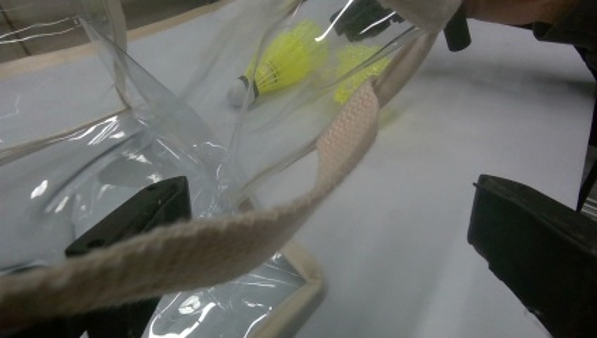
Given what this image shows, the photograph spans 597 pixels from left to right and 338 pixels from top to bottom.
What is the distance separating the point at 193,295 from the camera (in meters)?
0.154

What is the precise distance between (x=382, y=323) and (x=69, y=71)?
41.0 centimetres

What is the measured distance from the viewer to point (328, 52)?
318 mm

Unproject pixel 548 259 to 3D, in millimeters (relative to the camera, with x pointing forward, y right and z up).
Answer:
(66, 55, -20)

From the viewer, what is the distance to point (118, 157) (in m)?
0.239

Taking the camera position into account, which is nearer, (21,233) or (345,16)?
(21,233)

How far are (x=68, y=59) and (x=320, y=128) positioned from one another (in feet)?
1.084

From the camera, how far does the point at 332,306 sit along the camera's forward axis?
0.158m

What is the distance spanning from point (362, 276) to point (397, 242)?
3.4 centimetres

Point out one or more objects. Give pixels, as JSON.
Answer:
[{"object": "beige webbing strap", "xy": [211, 238]}]

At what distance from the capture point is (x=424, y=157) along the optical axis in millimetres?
249

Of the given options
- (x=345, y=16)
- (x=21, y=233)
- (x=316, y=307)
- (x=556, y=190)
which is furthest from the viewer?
(x=345, y=16)

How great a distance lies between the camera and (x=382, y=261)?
178 millimetres

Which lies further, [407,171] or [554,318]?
[407,171]

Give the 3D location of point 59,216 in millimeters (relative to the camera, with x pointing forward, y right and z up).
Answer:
(196, -154, -31)

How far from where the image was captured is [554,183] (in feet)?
0.757

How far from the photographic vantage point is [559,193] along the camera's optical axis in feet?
0.734

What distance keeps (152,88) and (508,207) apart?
1.107 ft
